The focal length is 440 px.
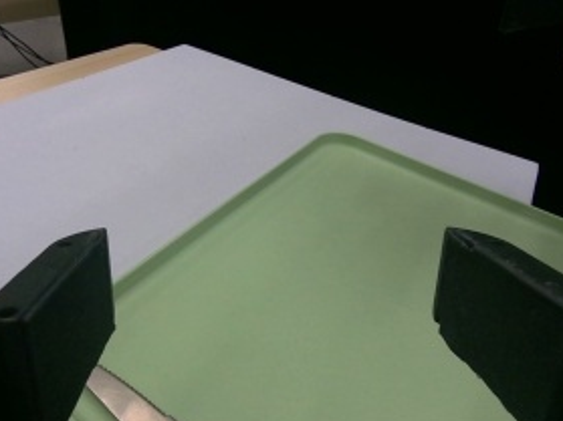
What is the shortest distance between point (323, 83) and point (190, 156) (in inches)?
26.70

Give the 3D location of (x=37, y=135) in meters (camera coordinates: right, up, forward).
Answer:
(-0.236, 0.072, 0.403)

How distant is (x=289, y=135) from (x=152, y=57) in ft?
0.88

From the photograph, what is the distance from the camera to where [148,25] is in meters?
1.21

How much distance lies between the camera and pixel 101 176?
0.37m

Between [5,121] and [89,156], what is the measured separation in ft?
0.34

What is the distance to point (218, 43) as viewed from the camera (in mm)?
1121

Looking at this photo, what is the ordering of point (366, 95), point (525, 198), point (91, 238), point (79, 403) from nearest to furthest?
point (91, 238) < point (79, 403) < point (525, 198) < point (366, 95)

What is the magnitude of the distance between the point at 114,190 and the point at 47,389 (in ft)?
1.03

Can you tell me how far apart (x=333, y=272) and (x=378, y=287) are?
0.106 ft

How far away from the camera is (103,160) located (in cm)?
39.2

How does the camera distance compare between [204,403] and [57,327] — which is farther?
[204,403]

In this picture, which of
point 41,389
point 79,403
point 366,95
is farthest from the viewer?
point 366,95

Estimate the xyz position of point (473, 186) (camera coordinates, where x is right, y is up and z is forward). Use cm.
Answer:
(18.1, 2.3, 43.4)

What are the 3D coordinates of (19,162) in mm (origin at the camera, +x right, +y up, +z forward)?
(-231, 43, 366)

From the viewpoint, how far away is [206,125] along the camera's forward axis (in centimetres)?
47.6

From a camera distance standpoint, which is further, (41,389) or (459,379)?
(459,379)

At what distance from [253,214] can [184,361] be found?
0.15 metres

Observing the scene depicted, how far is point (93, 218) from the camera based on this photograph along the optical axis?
327 mm

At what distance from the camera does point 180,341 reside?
251mm

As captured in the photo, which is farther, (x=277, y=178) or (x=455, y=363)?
(x=277, y=178)

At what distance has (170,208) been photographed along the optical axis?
13.93 inches

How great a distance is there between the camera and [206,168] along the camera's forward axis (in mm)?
412
